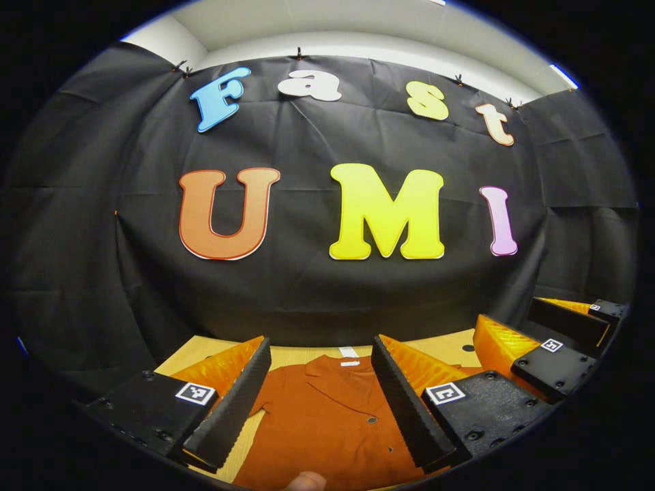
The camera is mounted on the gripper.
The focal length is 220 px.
please estimate depth for pixel (284, 141)
[millimeters] Number only.
595
Looking at this photo, what's the depth of pixel (235, 219) in millimeters? Number only.
573
How far is pixel (284, 141) from pixel (235, 219) in millimeters? Number only.
309
How far is pixel (338, 93) from where the picture was taken in millimeters? Number only.
616
What's the z-distance of pixel (168, 142) from the camera in millimeters? Number only.
555
